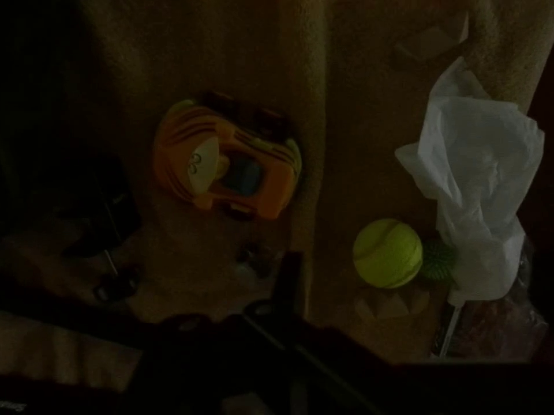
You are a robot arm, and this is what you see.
Which horizontal direction in the frame leads the orange toy car to the dark green spiky ball located at (438, 260)?

Right

Is the yellow-green tennis ball located at (387, 253) wider than 4 centimeters across? (yes/no)

Yes

Pick the orange toy car as your reference: is the yellow-green tennis ball located at (387, 253) to the left or to the right in the frame?

Right

The dark green spiky ball located at (438, 260) doesn't move. Which direction in the frame, up or down, does the orange toy car have to travel to reach it?

Down

with the orange toy car as reference, is the yellow-green tennis ball located at (387, 253) up or down in the image

Down

